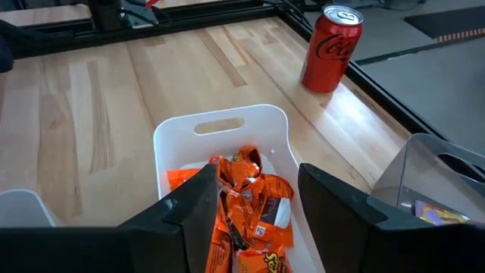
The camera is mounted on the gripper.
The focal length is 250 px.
[INFO] forward end effector travel left to the red soda can located at (x=337, y=31): 0.264 meters
[INFO] lateral gap from the gripper to the red soda can located at (x=337, y=31): right: 0.119 meters
